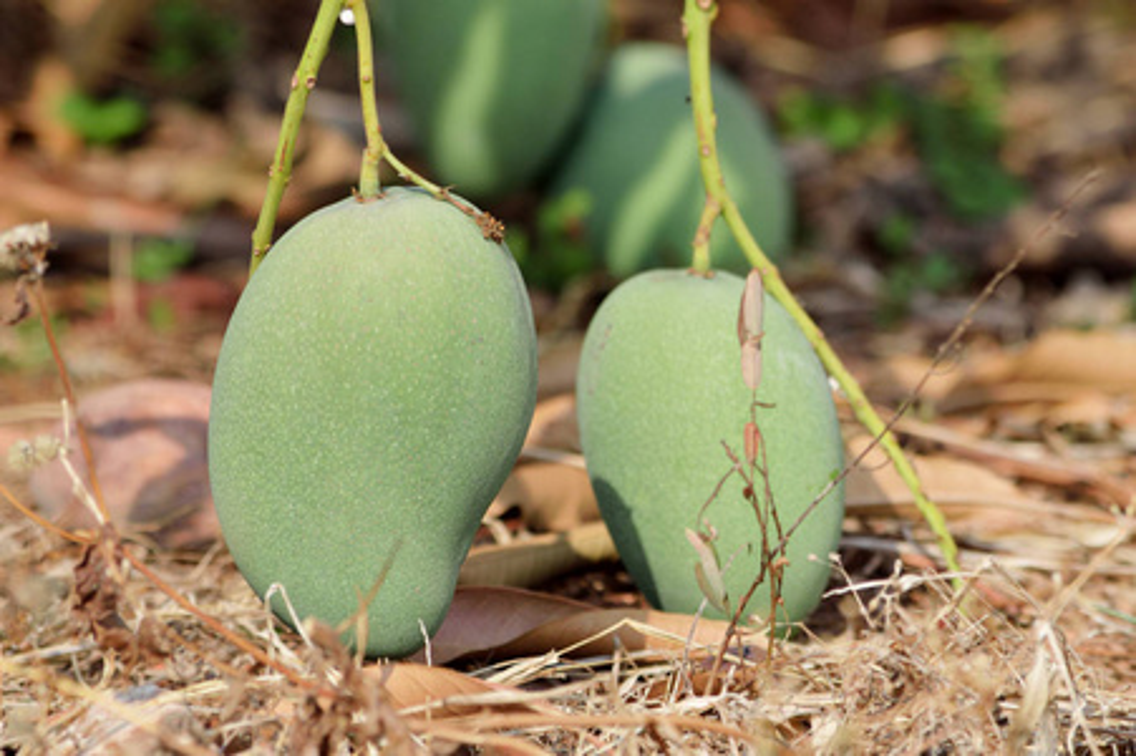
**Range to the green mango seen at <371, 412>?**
Approx. 48.0 centimeters.

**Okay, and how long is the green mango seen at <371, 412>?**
Approx. 11.0 centimeters.

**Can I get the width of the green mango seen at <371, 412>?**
Approx. 7.8 centimeters.

